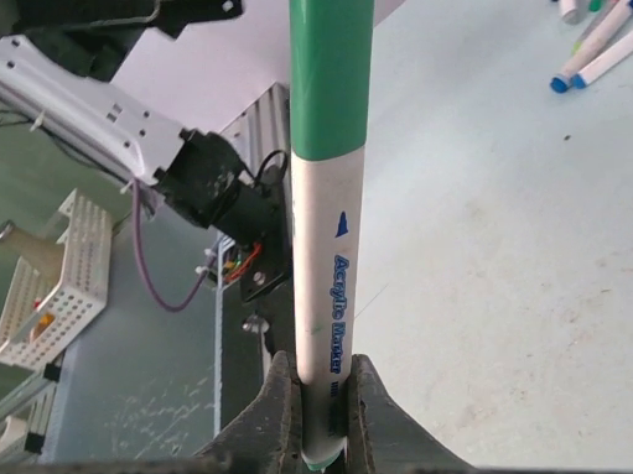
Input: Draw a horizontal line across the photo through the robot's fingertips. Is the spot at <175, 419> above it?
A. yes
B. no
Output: B. no
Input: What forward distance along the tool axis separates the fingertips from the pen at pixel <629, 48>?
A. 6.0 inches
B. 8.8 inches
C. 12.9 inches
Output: C. 12.9 inches
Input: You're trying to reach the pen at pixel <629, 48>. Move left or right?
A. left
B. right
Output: B. right
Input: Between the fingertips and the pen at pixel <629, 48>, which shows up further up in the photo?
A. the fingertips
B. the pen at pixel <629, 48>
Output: B. the pen at pixel <629, 48>
